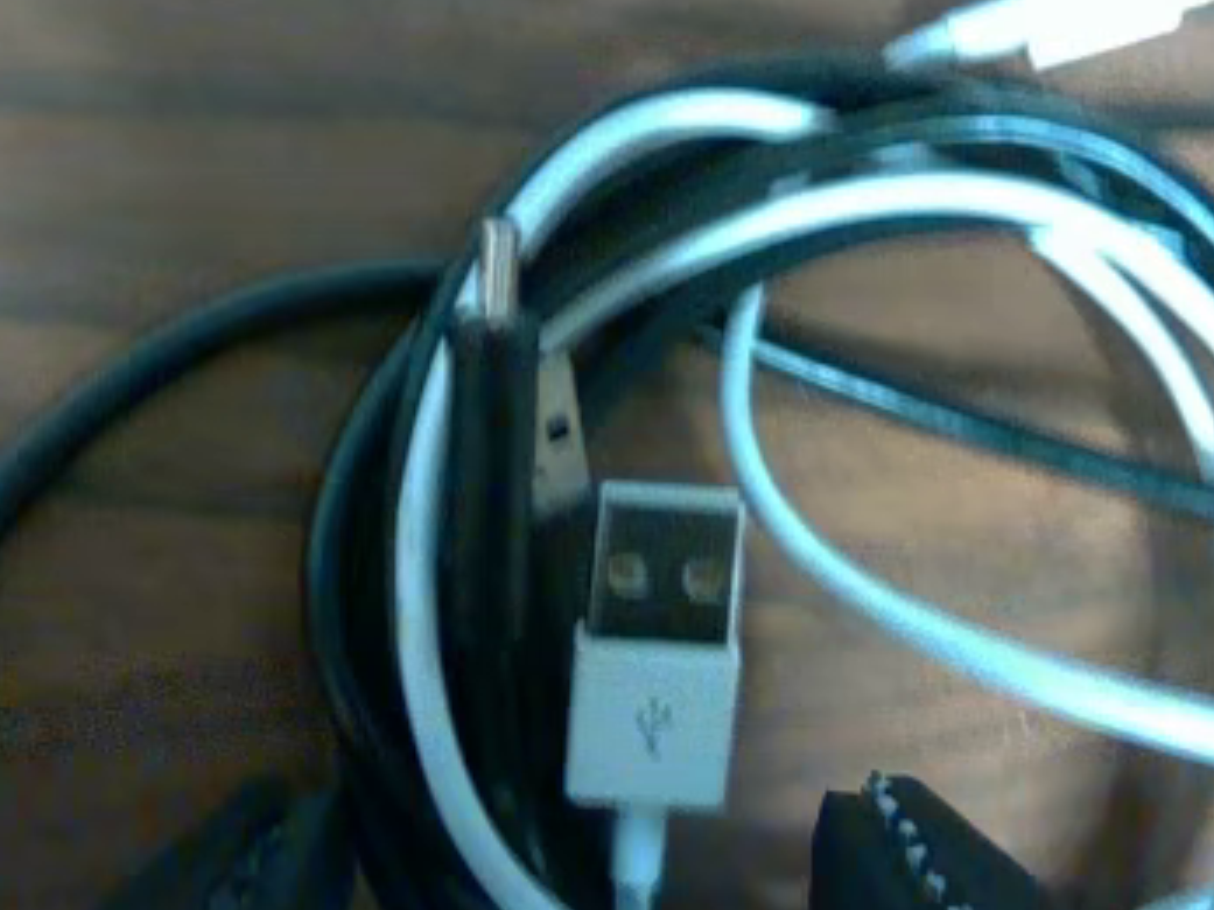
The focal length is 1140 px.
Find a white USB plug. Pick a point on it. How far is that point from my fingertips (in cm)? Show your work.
Where the fingertips would meet: at (574, 844), depth ≈ 9.5 cm
White USB plug: at (659, 635), depth ≈ 8.9 cm
Forward = object depth - fingertip depth = 8.9 - 9.5 = -0.6 cm
Right of the fingertips ≈ 0.7 cm
Down from the fingertips ≈ -1.9 cm
Total distance = √(forward² + right² + down²) = √((-0.6)² + 0.7² + (-1.9)²) = 2.1 cm
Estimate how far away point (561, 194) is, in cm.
9.7
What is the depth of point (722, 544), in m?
0.09
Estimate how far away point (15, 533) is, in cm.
9.2
